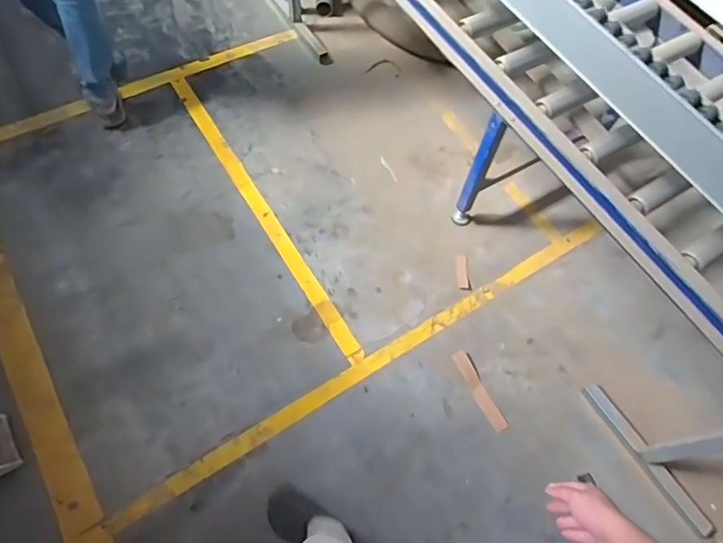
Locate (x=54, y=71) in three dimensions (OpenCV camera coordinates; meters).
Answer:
(-1.354, -0.883, 2.212)

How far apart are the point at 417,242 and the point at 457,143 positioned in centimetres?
51.2

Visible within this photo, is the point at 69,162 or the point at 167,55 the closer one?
the point at 69,162

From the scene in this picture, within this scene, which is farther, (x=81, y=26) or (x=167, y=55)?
(x=167, y=55)

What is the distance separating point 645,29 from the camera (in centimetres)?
152.3

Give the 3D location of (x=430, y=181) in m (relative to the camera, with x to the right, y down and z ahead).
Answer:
(0.272, -0.356, 1.902)

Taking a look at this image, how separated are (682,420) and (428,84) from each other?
1553mm

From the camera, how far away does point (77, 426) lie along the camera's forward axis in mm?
1455

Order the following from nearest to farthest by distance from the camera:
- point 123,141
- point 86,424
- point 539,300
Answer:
1. point 86,424
2. point 539,300
3. point 123,141

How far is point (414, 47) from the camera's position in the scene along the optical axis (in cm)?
231.3

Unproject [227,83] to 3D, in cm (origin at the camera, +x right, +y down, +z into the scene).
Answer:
(-54.9, -77.3, 202.8)

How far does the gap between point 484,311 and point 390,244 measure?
41.0 centimetres

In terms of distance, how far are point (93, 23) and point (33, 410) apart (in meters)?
1.27

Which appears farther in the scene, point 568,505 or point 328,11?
point 328,11

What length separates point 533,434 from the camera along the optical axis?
4.855ft

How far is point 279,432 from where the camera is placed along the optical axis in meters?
1.44

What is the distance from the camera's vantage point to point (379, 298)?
165.0 cm

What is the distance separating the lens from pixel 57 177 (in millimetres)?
1759

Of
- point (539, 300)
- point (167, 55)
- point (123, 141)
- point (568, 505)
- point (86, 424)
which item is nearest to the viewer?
point (568, 505)

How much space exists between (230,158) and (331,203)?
43.8 cm

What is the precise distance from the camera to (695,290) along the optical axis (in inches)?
40.27

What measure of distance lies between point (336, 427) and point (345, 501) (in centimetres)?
20.3

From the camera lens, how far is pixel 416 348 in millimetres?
1533
